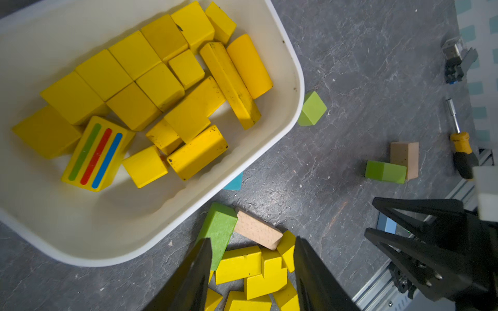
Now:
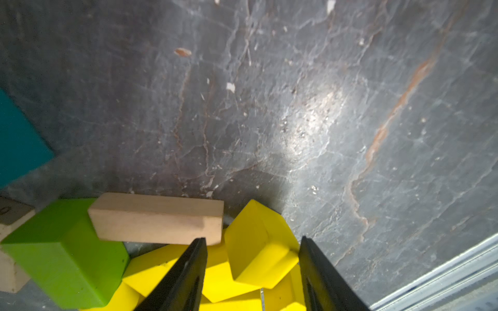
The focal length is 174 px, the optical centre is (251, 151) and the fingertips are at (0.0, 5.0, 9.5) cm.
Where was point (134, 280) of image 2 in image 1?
[223, 263]
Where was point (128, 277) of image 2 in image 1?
[223, 260]
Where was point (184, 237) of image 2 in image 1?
[265, 240]
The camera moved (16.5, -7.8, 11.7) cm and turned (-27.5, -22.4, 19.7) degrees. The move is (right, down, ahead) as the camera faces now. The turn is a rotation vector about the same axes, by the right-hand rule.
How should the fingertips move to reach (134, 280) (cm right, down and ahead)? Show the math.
In image 1: (223, 263)
Lens distortion: small
With the camera's turn undone = (223, 263) rotated by (27.5, 22.4, -19.7) degrees = (313, 161)
Shift in x = 313 - 134 = 179 px
Pixels from centre = 313 - 251 = 62 px
Depth = (focal length × move right - pixels from centre × move ahead) / shift = (174 × 16.5 - 62 × 11.7) / 179 = (2871 - 725.4) / 179 = 2145.6 / 179 = 12.0 cm
Right of the camera ≈ -8.1 cm
Down from the camera ≈ 8.4 cm
Offset = (right, down, depth) - fingertips = (-8.1, 8.4, 12.0) - (0.0, 5.0, 9.5) = (-8.1, 3.4, 2.5) cm
Between the fingers? no
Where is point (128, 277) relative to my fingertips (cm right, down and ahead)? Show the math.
In image 1: (223, 260)
Lens distortion: small
With the camera's turn undone = (223, 260) rotated by (27.5, 22.4, -19.7) degrees = (312, 159)
Shift in x = 312 - 128 = 184 px
Pixels from centre = 312 - 251 = 61 px
Depth = (focal length × move right - pixels from centre × move ahead) / shift = (174 × 16.5 - 61 × 11.7) / 184 = (2871 - 713.7) / 184 = 2157.3 / 184 = 11.7 cm
Right of the camera ≈ -8.3 cm
Down from the camera ≈ 8.0 cm
Offset = (right, down, depth) - fingertips = (-8.3, 8.0, 11.7) - (0.0, 5.0, 9.5) = (-8.3, 3.0, 2.2) cm
Between the fingers? no
